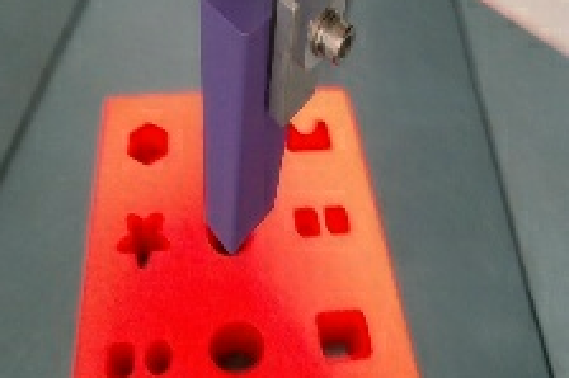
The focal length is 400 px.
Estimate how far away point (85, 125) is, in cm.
41.9
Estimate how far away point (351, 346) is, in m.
0.297
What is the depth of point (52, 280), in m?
0.337
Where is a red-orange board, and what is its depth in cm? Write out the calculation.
Position in the image: (295, 343)
Edges: (84, 285), (391, 275)
Span in pixels = √((391 − 84)² + (285 − 275)²) = 307 px
True span ≈ 22.6 cm
Distance = focal length × true span ÷ span in pixels = 400 × 22.6 ÷ 307 = 29.4 cm
